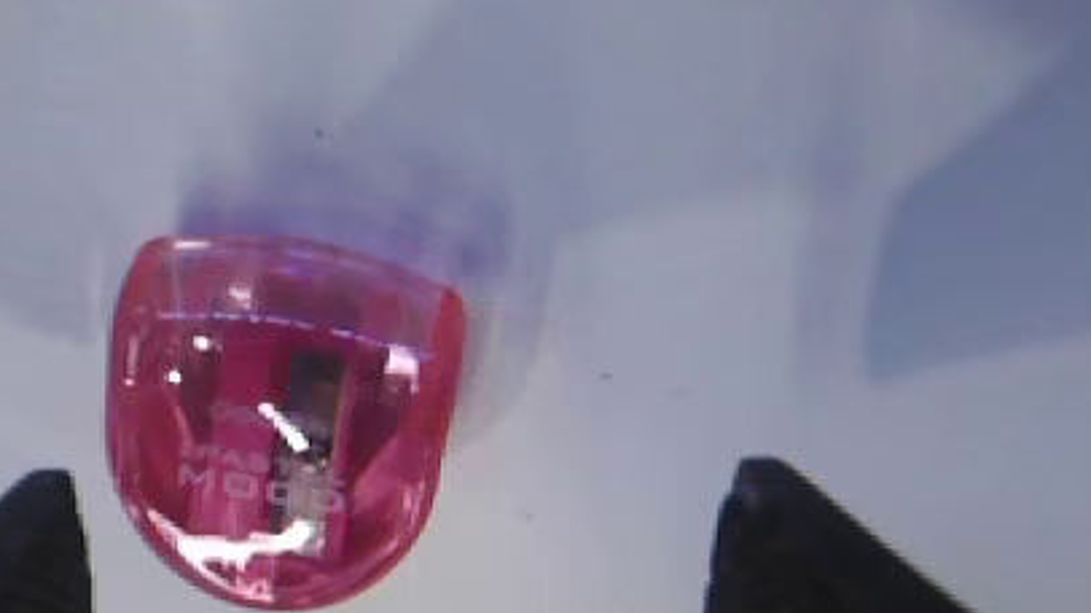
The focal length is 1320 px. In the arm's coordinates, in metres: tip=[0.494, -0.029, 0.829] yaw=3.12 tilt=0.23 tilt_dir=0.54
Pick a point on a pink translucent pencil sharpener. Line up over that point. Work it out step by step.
Pink translucent pencil sharpener: at (280, 391)
Going straight down, the gripper lands at: (422, 375)
Error right in the picture ~ -0.014 m
Error up in the picture ~ -0.002 m
Picture right, in the arm's axes = (cos(yaw), sin(yaw)) = (cos(3.12), sin(3.12)) = (-1.000, 0.022)
Picture up, in the arm's axes = (-sin(yaw), cos(yaw)) = (-0.022, -1.000)
Move = error right * picture right + error up * picture up = -0.014 * (-1.000, 0.022) + (-0.002) * (-0.022, -1.000) = (0.014, 0.002) m
New position = tip + move = (0.494, -0.029) + (0.014, 0.002) = (0.508, -0.027) m
Distance to move = sqrt(0.014**2 + 0.002**2) = 0.014 m
Lined up to begin with (within 0.02 m)? 0.014 < 0.02, so yes
